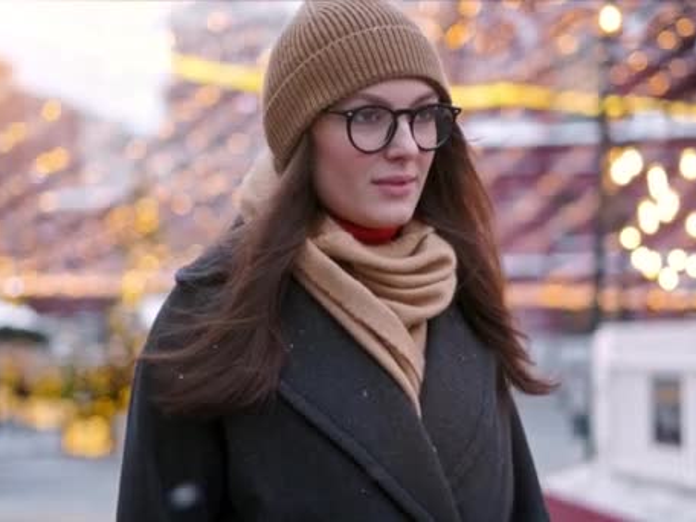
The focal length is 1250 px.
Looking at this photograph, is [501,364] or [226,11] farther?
[226,11]

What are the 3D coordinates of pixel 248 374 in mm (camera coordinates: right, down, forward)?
(-128, 146, 1592)

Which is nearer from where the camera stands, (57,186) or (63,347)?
(63,347)

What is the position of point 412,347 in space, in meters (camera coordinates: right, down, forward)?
(0.09, 0.12, 1.73)

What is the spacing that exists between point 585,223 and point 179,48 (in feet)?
35.2

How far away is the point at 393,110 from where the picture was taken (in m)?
1.69

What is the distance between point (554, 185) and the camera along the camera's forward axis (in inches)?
1150

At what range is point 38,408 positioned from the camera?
20.8 m

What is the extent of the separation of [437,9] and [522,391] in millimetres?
9999

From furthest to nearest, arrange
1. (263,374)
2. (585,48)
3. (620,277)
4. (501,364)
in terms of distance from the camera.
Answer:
1. (585,48)
2. (620,277)
3. (501,364)
4. (263,374)

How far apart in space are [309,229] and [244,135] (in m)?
31.3

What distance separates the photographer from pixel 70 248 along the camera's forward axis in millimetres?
30875

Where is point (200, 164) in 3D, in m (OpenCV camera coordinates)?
(-3.85, -2.53, 32.45)

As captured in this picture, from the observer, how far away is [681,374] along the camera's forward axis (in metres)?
5.59

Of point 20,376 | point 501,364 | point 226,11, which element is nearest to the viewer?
point 501,364

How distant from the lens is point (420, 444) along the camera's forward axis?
5.40 feet

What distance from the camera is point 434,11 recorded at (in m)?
11.7

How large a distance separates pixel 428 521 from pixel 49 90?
2790 cm

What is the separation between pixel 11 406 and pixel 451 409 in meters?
20.5

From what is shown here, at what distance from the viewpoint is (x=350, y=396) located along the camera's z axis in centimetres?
166

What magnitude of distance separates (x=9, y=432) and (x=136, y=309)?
3.89 metres

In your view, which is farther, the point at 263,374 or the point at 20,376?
the point at 20,376

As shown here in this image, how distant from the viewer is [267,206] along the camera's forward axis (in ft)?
5.67
